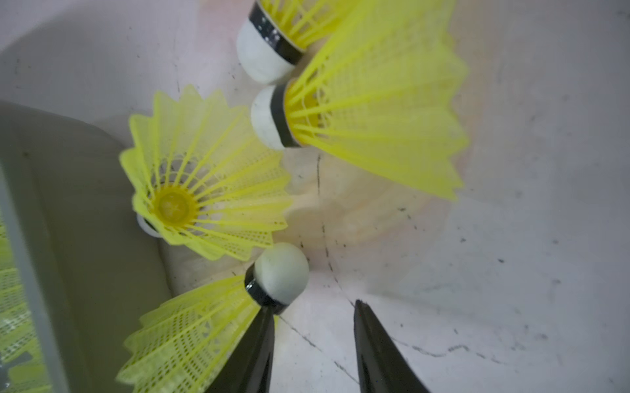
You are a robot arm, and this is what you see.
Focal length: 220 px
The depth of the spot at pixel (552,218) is 8.4 centimetres.
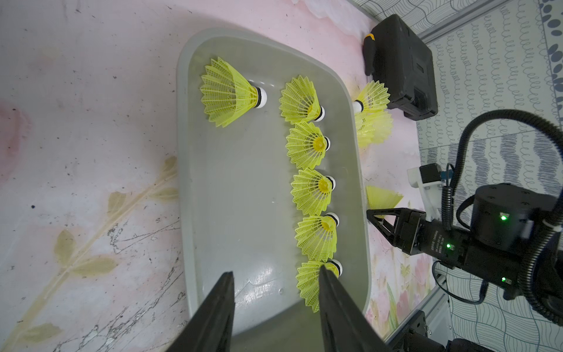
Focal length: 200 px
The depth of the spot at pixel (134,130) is 19.5 centimetres.
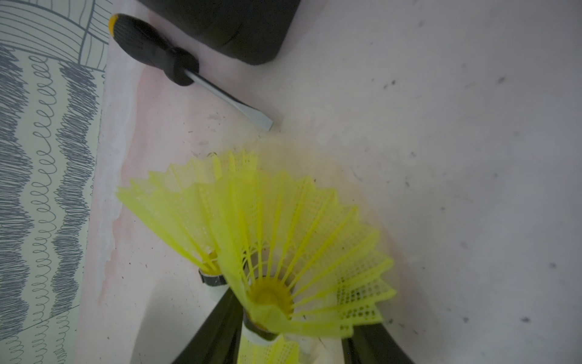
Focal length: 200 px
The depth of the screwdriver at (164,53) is 13.0 centimetres.
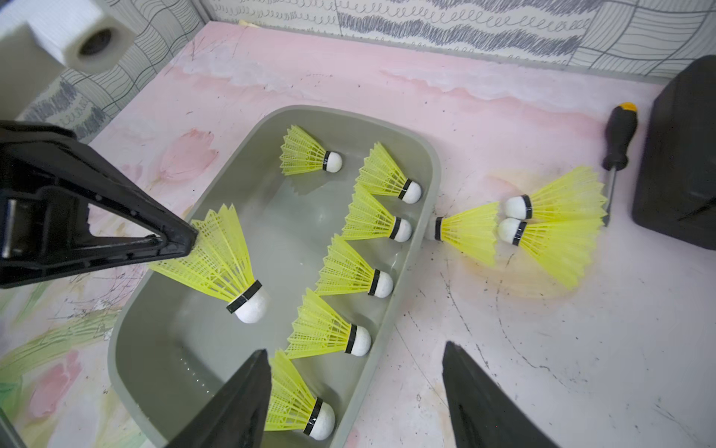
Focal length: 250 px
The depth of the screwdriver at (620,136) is 29.1 centimetres.
